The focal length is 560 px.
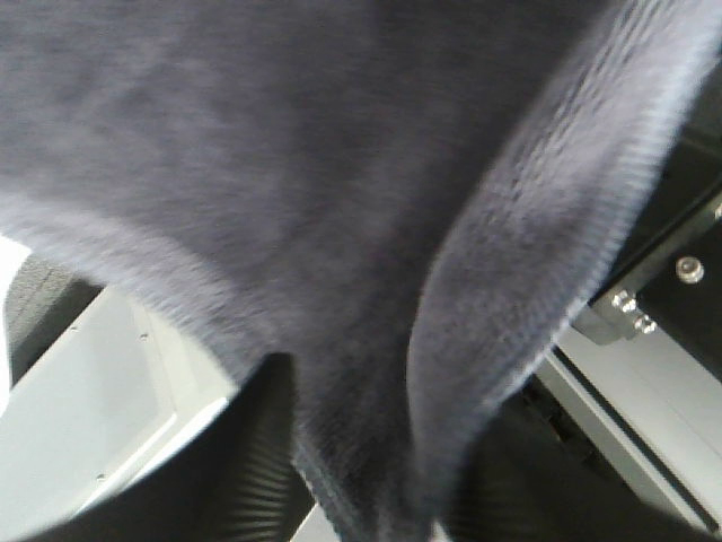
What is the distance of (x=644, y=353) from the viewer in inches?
12.91

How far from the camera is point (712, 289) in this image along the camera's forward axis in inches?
8.54

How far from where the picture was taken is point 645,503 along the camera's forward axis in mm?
66

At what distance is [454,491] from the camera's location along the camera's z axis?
0.102m

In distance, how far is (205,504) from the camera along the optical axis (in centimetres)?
6.9

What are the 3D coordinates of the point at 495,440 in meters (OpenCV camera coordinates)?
(0.021, 0.030, 0.087)

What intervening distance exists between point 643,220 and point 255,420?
0.193 metres

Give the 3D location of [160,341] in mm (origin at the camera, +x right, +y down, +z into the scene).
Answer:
(-326, 156, 920)

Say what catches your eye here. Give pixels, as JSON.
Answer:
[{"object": "towel", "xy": [337, 226]}]

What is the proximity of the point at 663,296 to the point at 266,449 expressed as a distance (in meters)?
0.191

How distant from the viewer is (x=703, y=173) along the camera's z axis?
221 millimetres

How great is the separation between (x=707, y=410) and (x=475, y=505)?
0.267m

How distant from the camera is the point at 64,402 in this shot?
0.884 meters

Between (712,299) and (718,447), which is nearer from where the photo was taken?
(712,299)

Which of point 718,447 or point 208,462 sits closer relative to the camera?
point 208,462

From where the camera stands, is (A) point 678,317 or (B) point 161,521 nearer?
(B) point 161,521

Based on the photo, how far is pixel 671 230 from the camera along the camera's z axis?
220 millimetres
